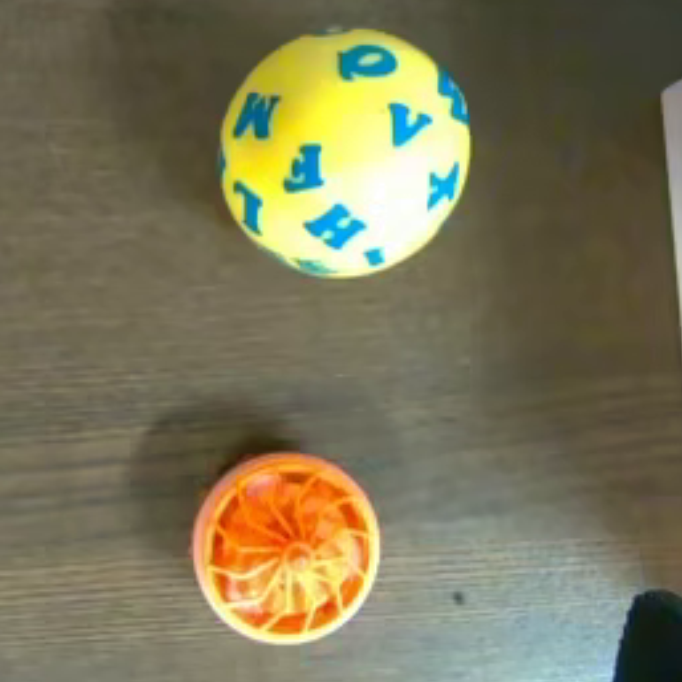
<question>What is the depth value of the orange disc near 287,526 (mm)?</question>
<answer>approximately 233 millimeters</answer>
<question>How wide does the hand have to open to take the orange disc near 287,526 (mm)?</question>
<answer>approximately 50 millimeters</answer>
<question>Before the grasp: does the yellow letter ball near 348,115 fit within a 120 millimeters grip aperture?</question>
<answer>yes</answer>
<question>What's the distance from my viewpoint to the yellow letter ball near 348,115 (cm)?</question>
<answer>approximately 20.4 centimeters</answer>
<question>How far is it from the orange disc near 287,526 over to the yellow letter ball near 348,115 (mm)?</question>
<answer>approximately 108 millimeters</answer>
